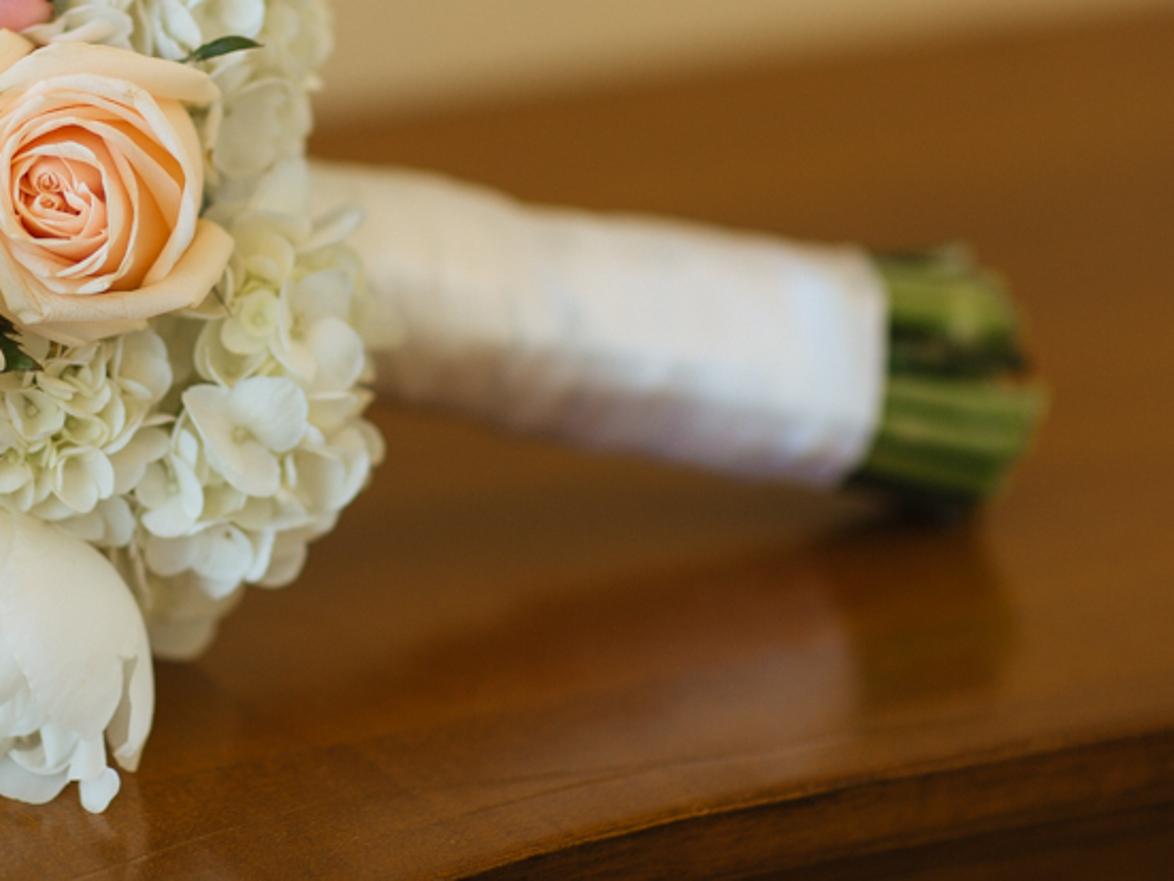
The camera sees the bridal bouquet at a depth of 0.496m.
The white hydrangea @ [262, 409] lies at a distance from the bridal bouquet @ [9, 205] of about 0.065m.
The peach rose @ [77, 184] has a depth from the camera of 0.496m.
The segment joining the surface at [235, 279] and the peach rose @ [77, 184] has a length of 0.050m.
